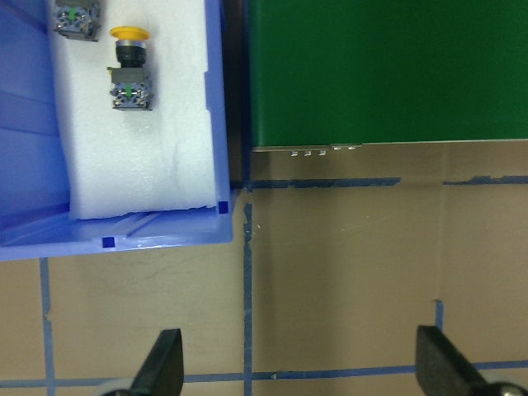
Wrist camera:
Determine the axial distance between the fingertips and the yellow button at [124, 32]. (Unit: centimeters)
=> 24.6 cm
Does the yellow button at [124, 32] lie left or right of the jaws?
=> left
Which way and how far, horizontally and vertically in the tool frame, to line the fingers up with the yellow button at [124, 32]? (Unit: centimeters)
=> left 15.7 cm / up 19.8 cm
